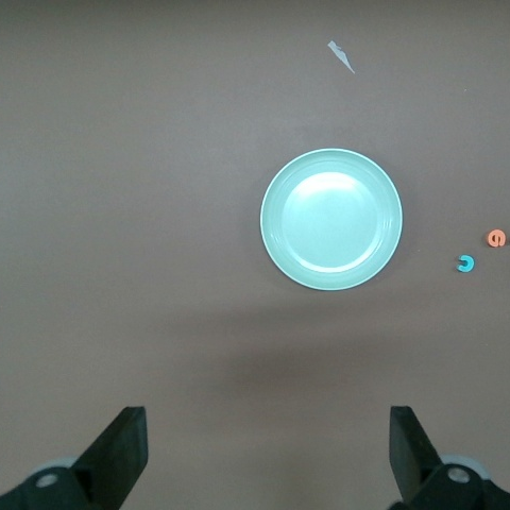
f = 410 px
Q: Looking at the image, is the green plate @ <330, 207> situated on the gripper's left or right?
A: right
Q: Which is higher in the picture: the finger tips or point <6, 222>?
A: point <6, 222>
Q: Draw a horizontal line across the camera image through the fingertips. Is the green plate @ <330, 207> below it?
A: no
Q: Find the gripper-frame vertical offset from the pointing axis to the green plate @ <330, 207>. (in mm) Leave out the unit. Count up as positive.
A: 99
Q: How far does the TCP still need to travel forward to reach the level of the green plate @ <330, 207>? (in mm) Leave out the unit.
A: 435
